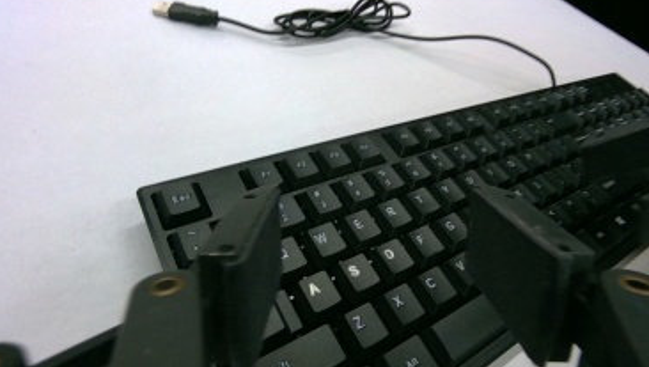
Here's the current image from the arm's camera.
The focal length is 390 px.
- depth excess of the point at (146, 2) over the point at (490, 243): 210 mm
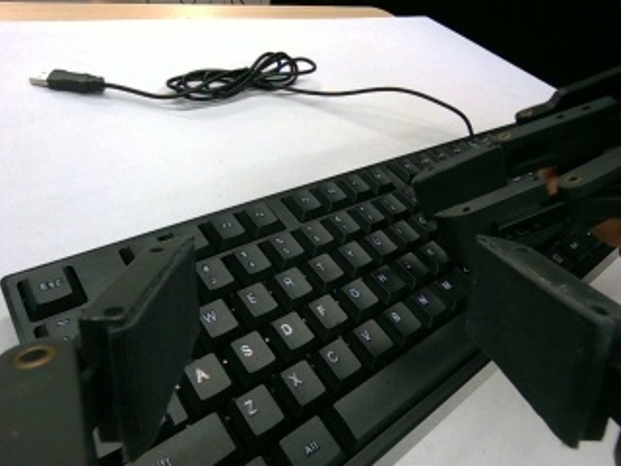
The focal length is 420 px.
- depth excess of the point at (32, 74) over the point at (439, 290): 81 mm
